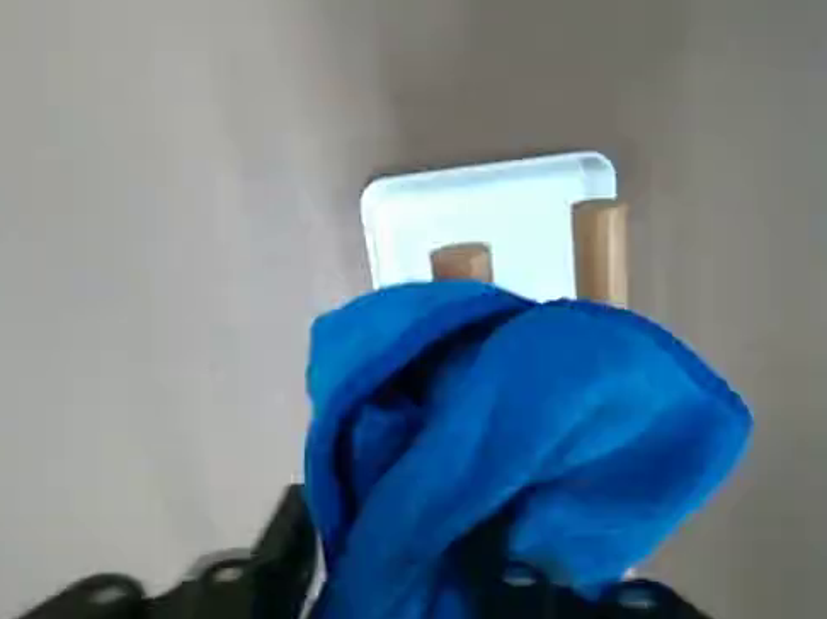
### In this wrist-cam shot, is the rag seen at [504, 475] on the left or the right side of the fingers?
right

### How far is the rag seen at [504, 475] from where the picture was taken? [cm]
13.1 cm

